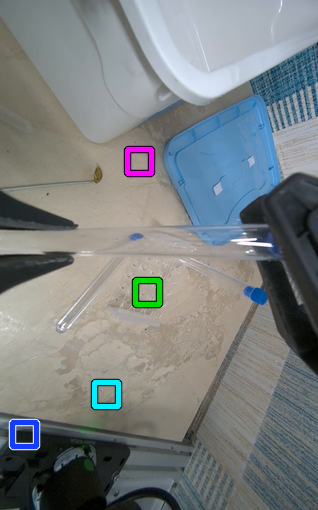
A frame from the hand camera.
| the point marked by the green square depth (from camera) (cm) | 30.2 |
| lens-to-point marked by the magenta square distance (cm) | 27.2 |
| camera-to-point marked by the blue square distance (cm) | 21.9 |
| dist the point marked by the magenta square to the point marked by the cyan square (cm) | 36.4 |
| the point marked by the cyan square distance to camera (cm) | 27.9 |
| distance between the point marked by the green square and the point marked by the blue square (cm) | 21.9 |
